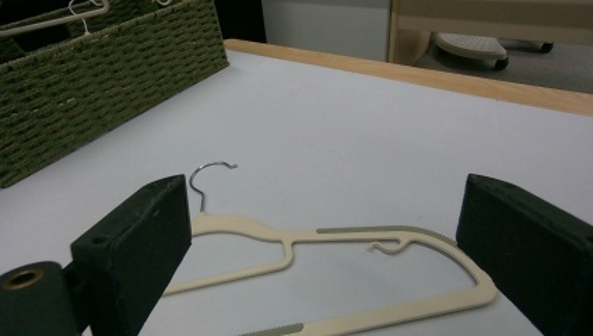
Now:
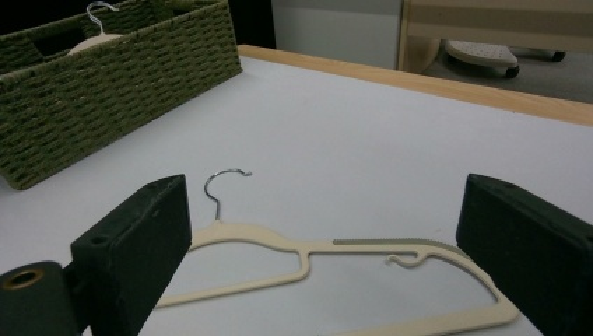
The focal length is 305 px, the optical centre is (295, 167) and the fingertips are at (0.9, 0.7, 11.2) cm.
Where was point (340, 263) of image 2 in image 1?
[324, 252]
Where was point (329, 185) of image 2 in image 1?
[315, 176]
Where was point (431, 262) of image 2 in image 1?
[413, 248]
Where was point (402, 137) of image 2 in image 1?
[388, 128]
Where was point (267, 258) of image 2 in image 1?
[251, 248]
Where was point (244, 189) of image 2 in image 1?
[229, 182]
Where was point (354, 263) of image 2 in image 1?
[337, 251]
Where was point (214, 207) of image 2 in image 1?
[199, 200]
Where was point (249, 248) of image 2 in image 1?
[233, 239]
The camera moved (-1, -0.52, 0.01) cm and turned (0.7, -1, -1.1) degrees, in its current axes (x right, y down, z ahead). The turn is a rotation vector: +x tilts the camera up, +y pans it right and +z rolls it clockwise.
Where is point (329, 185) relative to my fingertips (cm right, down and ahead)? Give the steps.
Same point in image 1: (315, 176)
Lens distortion: small
Corrected for the turn = (315, 176) rotated by (-0.7, 1, 1.1) degrees = (320, 180)
Parallax in x = 320 - 329 = -9 px, too small to triangulate
Estimated depth ~ 30.7 cm
Right of the camera = (x - centre x) * depth / focal length = (329 - 295) * 30.7 / 305 = 3.4 cm
Down from the camera = (y - centre y) * depth / focal length = (185 - 167) * 30.7 / 305 = 1.8 cm
From the fingertips = (right, down, depth) - fingertips = (3.4, 1.8, 30.7) - (0.9, 0.7, 11.2) = (2.5, 1.1, 19.5) cm
Between the fingers? no
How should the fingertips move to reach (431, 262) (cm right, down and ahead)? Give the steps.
Same point in image 1: (413, 248)
Lens distortion: small
Corrected for the turn = (413, 248) rotated by (-0.7, 1, 1.1) degrees = (418, 255)
Parallax in x = 418 - 431 = -13 px
Pixels from centre = 418 - 295 = 123 px
Depth = (focal length * move right - pixels from centre * move ahead) / parallax = (305 * (-1) - 123 * 0.01) / (-13) = (-305 - 1.23) / (-13) = -306.23 / (-13) = 23.6 cm
Right of the camera = (x - centre x) * depth / focal length = (431 - 295) * 23.6 / 305 = 10.5 cm
Down from the camera = (y - centre y) * depth / focal length = (262 - 167) * 23.6 / 305 = 7.4 cm
From the fingertips = (right, down, depth) - fingertips = (10.5, 7.4, 23.6) - (0.9, 0.7, 11.2) = (9.6, 6.7, 12.4) cm
Between the fingers? no
